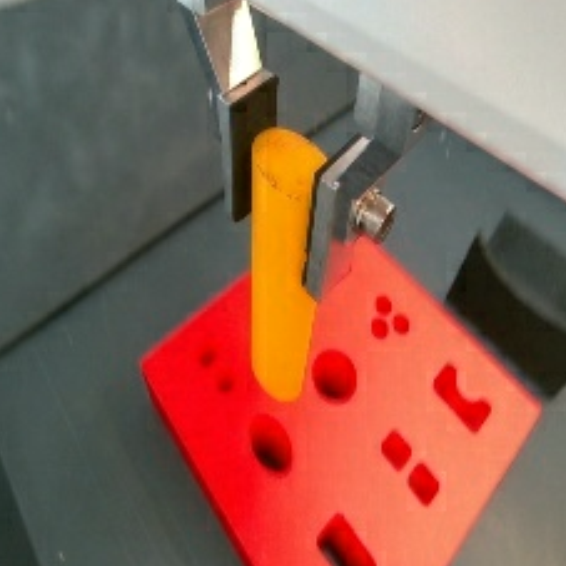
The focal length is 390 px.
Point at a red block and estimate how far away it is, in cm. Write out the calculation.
Location: (350, 502)
Endpoints: (233, 536), (451, 317)
Apparent size = √((451 − 233)² + (536 − 317)²) = 309 px
Physical size ≈ 23.1 cm
Distance from the camera = focal length × physical size / apparent size = 390 × 23.1 / 309 = 29.2 cm
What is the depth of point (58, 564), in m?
0.293
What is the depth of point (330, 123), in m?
0.556
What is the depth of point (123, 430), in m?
0.342
